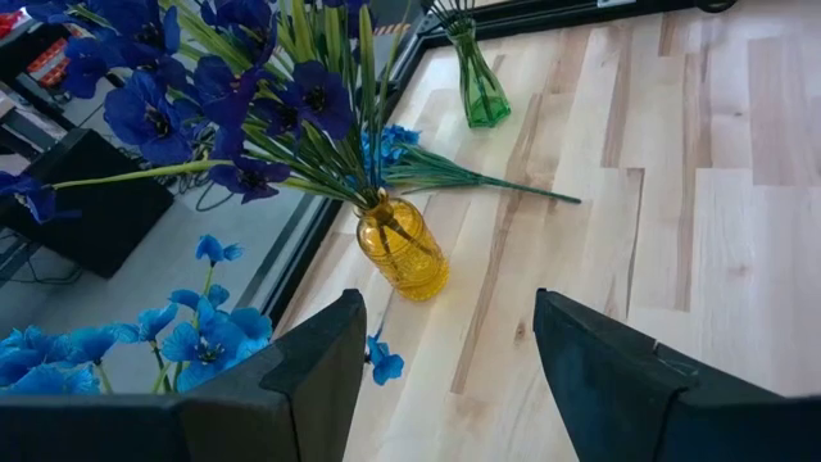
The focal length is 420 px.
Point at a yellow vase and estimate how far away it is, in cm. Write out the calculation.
Position in the image: (400, 248)
Opposite edges: (378, 267), (426, 226)
Apparent span = √((426 − 378)² + (267 − 226)²) = 63 px
Physical span ≈ 5.9 cm
Depth = focal length × physical span ÷ apparent span = 420 × 5.9 ÷ 63 = 39.3 cm
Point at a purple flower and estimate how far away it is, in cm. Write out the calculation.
Position in the image: (317, 87)
Opposite edges: (305, 63), (341, 138)
Apparent span = √((341 − 305)² + (138 − 63)²) = 83 px
Physical span ≈ 3.7 cm
Depth = focal length × physical span ÷ apparent span = 420 × 3.7 ÷ 83 = 18.7 cm
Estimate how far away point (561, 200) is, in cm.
43.7
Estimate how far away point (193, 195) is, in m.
2.490
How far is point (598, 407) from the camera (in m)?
0.076
